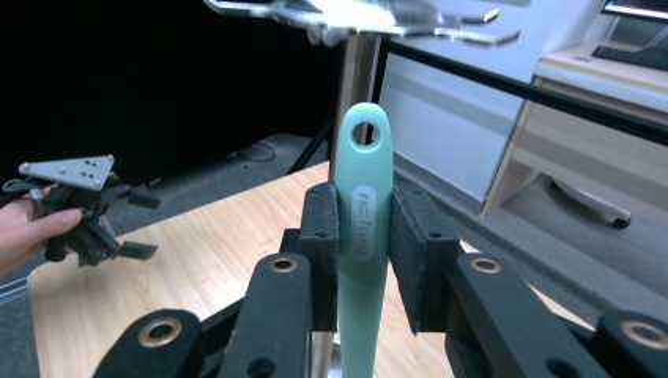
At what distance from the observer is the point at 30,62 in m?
1.09

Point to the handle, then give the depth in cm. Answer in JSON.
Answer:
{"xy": [363, 237], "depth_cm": 10.7}

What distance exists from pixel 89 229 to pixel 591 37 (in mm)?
1858

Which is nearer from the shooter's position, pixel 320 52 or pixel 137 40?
pixel 137 40

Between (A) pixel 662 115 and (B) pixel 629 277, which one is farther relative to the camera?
(B) pixel 629 277

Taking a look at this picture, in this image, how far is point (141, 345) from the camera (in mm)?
52

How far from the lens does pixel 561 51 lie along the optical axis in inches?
50.99

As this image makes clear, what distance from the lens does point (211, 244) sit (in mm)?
562

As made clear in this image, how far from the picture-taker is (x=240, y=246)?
0.56 meters

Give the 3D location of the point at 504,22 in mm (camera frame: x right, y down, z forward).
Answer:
(639, -617, 1265)

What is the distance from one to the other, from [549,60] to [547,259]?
79.7 cm

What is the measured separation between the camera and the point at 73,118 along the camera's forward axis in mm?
1258

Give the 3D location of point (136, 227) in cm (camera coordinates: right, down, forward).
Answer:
(-81.1, 16.1, 140.2)

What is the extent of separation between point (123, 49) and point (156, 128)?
1.133 ft

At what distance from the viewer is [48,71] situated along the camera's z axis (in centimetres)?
113.7

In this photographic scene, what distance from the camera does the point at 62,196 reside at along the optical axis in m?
0.39

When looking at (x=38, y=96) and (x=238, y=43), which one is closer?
(x=38, y=96)

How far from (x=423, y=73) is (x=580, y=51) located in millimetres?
618
